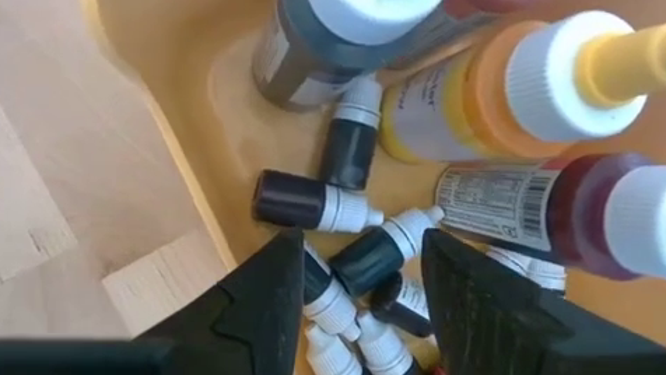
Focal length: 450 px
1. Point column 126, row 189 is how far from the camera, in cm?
I'd say 16.5 centimetres.
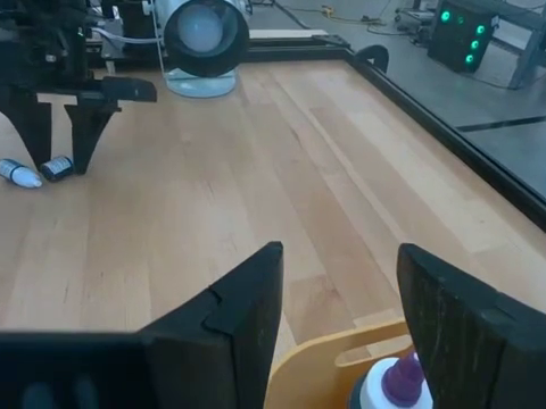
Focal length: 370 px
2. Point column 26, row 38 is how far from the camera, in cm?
I'd say 31.7 centimetres.
